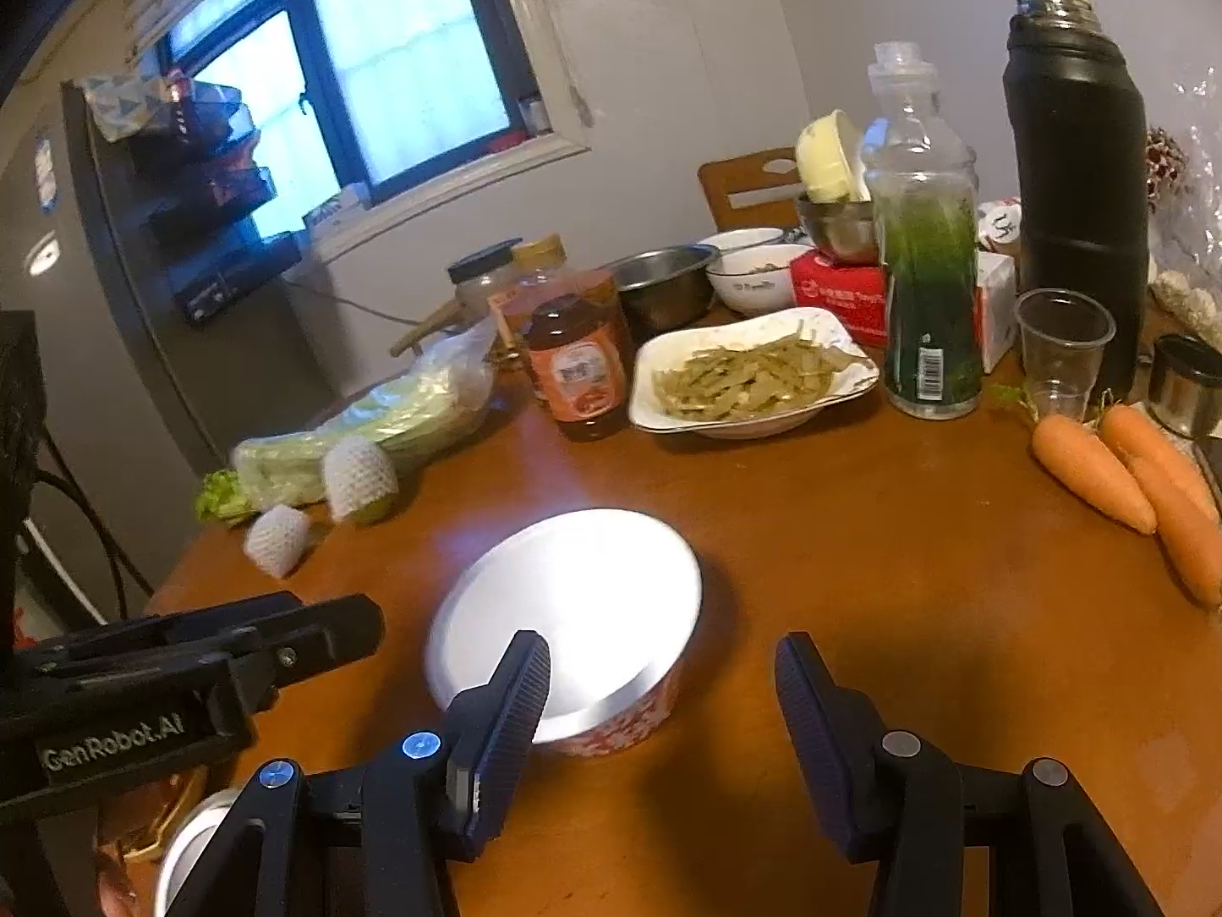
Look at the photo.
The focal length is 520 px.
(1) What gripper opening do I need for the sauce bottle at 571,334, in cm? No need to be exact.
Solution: 6 cm
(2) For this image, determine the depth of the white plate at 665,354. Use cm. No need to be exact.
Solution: 41 cm
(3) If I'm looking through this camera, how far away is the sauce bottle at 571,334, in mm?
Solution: 333 mm
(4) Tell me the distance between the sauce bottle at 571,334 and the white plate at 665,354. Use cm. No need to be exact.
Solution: 10 cm
